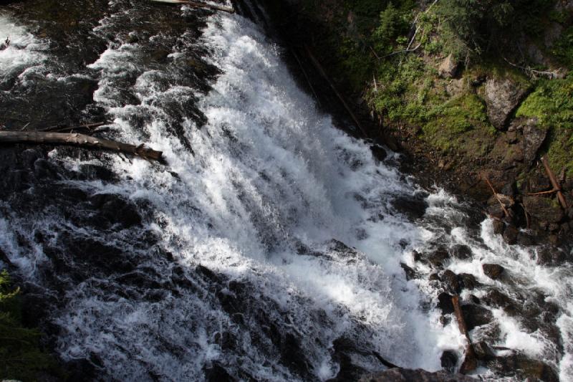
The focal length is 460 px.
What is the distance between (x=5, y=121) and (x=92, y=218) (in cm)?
322

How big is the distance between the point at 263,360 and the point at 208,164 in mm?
4174

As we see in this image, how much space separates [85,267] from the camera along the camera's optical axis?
794 centimetres

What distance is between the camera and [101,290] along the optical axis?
7805 millimetres

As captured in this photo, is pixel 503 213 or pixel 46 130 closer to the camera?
pixel 46 130

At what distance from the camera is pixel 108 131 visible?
958 centimetres

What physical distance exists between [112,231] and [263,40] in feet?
25.9

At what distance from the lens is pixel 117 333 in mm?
7512

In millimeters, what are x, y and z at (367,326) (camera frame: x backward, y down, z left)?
(-9008, 2660, -1583)

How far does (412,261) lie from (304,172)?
337 centimetres

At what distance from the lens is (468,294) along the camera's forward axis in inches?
412

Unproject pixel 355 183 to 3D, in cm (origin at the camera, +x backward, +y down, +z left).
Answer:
(-1272, -22, -192)

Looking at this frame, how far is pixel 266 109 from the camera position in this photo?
11531mm

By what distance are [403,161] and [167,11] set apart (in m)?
8.01

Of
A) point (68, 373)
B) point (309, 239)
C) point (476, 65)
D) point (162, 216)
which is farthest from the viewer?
point (476, 65)

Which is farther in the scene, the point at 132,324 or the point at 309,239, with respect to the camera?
the point at 309,239

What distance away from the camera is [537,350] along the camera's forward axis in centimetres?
952

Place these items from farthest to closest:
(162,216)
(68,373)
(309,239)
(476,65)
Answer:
(476,65) → (309,239) → (162,216) → (68,373)

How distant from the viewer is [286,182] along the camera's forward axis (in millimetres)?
10828

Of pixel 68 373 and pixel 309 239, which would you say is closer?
pixel 68 373

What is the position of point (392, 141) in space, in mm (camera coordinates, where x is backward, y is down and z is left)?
(-13422, -1447, -3114)

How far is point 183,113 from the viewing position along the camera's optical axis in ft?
33.5

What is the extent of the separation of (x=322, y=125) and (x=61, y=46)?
7161 millimetres
